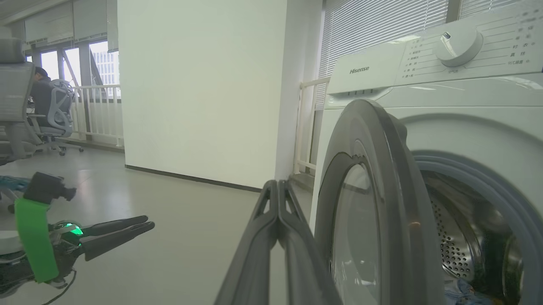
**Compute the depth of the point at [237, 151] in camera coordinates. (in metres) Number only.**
1.98

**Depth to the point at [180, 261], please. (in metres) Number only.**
1.05

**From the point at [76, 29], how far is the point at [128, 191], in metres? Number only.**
2.75

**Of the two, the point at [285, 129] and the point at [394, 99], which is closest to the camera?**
point at [394, 99]

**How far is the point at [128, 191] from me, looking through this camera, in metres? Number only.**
1.84

